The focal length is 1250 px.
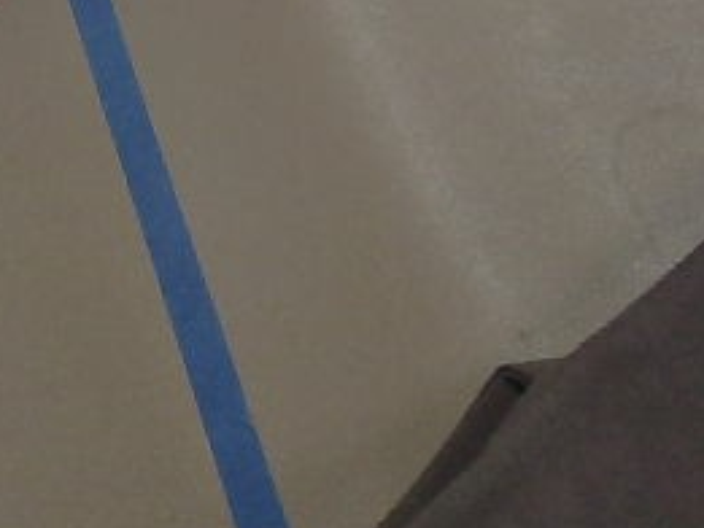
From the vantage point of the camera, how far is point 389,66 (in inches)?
11.41

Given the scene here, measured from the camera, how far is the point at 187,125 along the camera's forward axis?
0.289m

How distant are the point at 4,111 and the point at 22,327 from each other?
0.058 metres

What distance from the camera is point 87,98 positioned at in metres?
0.295

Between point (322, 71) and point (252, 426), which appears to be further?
point (322, 71)

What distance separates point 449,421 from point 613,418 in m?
0.032

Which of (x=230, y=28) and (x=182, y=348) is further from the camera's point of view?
(x=230, y=28)

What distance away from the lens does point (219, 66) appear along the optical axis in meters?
0.295

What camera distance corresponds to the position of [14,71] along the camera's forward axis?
30.1 cm

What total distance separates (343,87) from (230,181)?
34mm

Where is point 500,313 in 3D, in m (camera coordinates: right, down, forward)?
(0.030, 0.010, 0.262)

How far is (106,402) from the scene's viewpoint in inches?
10.32

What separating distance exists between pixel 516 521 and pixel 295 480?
0.045 meters

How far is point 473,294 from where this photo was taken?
264 mm

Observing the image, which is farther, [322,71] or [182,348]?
[322,71]

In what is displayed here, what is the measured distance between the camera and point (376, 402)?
25.7 centimetres

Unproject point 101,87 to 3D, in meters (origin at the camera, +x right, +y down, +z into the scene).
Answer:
(-0.060, -0.042, 0.296)

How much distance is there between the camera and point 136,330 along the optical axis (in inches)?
10.58

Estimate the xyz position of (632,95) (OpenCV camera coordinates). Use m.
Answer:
(0.061, -0.037, 0.281)

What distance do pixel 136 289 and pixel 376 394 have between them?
58 mm
